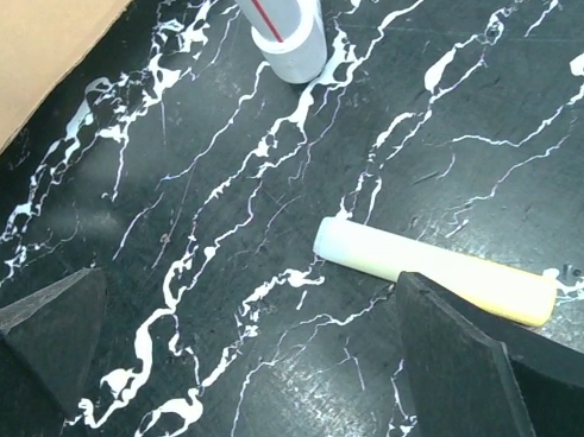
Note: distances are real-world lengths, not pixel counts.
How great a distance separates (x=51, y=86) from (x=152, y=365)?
8.20 inches

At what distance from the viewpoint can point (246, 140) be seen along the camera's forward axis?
1.039 feet

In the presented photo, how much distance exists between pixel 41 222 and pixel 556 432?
0.35m

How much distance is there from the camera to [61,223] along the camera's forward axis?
0.34 m

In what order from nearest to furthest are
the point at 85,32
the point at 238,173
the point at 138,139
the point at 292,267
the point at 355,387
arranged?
the point at 355,387 → the point at 292,267 → the point at 238,173 → the point at 138,139 → the point at 85,32

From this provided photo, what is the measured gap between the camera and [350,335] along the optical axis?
0.28 meters

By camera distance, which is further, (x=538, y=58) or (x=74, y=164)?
(x=74, y=164)

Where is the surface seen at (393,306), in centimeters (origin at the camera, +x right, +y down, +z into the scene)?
(5.3, 4.7, 27.4)

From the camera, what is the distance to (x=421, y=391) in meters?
0.13

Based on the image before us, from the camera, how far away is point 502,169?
272mm

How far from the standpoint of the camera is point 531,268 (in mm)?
259

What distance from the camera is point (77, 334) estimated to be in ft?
0.42

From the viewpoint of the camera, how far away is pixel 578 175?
0.26m

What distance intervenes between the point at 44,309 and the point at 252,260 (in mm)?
195

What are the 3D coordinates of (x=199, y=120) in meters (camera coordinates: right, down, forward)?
(-0.060, -0.063, 0.329)

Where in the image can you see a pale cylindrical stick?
(434, 271)

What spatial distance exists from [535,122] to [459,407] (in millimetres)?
213

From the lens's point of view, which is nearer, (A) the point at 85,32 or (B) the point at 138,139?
(B) the point at 138,139
